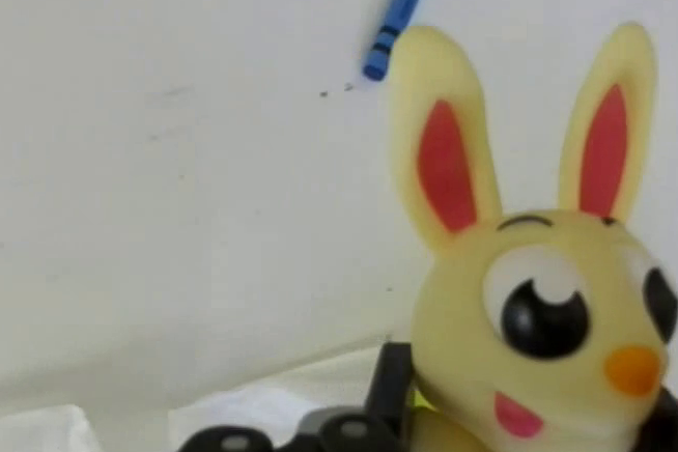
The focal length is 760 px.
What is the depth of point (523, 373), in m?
0.13
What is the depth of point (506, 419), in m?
0.13
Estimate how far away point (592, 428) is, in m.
0.13
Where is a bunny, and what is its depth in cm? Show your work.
Pixel: (547, 302)
Edges: (418, 294), (666, 279)
Size in the image = √((666 − 418)² + (294 − 279)²) = 248 px
True size ≈ 4.5 cm
Depth = focal length × true size ÷ size in the image = 760 × 4.5 ÷ 248 = 13.8 cm
